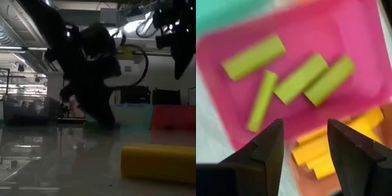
[INFO] the pink bin @ <368, 81> lateral side: Right
[INFO] axial distance tip to the pink bin @ <368, 81>: 127 millimeters
